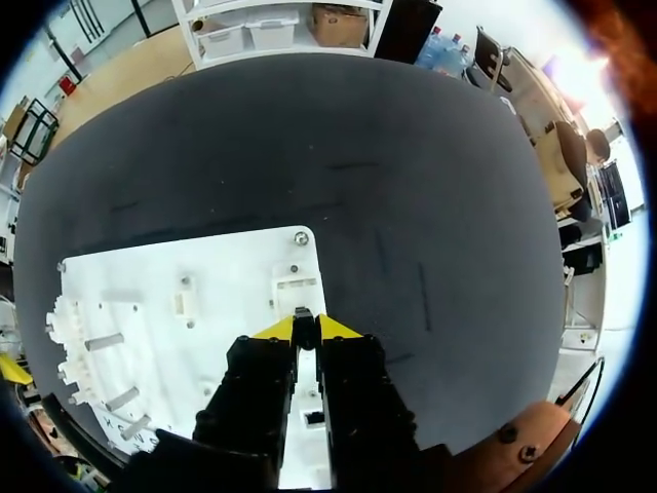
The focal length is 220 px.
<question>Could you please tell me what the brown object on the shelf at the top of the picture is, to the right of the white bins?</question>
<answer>It looks like a brown cardboard box.</answer>
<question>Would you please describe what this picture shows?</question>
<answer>A wide-angle view looks down past a black gripper with yellow tips at a white board with pegs and fittings on a dark grey table, with shelves, chairs and other items around the room.</answer>
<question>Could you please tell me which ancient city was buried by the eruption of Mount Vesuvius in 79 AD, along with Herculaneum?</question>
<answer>Pompeii</answer>
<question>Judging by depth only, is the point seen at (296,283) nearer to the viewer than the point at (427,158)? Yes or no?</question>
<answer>yes</answer>
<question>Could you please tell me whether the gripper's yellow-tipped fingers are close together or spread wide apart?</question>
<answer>The yellow-tipped fingers are close together.</answer>
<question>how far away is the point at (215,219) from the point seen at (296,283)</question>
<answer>about 7.6 cm</answer>
